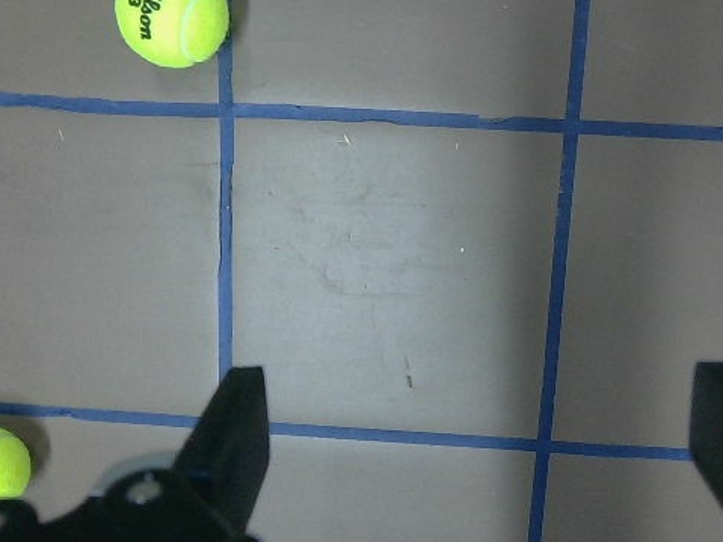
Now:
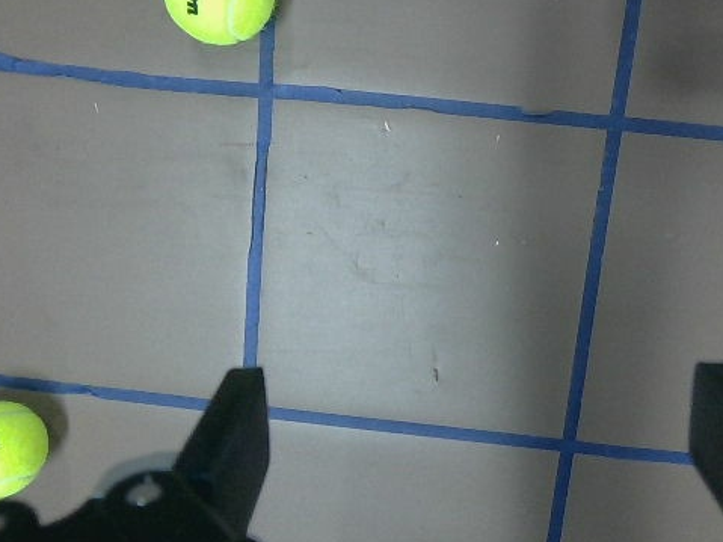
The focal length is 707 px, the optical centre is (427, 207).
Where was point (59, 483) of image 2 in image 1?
[44, 506]
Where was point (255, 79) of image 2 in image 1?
[215, 99]
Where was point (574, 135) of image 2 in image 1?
[531, 140]
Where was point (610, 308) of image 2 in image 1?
[577, 308]
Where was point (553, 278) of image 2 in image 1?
[518, 281]
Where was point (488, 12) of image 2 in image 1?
[440, 23]
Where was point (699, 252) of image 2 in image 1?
[661, 249]
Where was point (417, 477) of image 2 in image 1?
[396, 484]
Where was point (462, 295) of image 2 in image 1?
[430, 302]
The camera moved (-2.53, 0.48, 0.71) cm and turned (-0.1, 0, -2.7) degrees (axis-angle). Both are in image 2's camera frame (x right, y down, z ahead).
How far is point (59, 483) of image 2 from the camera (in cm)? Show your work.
Same point in image 1: (44, 506)
Lens distortion: small
Corrected for the turn = (44, 506) rotated by (0.1, 0, 2.7) degrees = (31, 486)
Parallax in x = 31 − 59 = -28 px
Pixels from centre = 31 − 427 = -396 px
Depth = (focal length × move right − pixels from centre × move ahead) / parallax = (707 × (-2.53) − (-396) × 0.71) / (-28) = (-1788.71 − (-281.16)) / (-28) = -1507.55 / (-28) = 53.8 cm
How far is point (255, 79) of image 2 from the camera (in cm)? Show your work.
Same point in image 1: (215, 99)
Lens distortion: small
Corrected for the turn = (215, 99) rotated by (0.1, 0, 2.7) degrees = (220, 88)
Parallax in x = 220 − 255 = -35 px
Pixels from centre = 220 − 427 = -207 px
Depth = (focal length × move right − pixels from centre × move ahead) / parallax = (707 × (-2.53) − (-207) × 0.71) / (-35) = (-1788.71 − (-146.97)) / (-35) = -1641.74 / (-35) = 46.9 cm
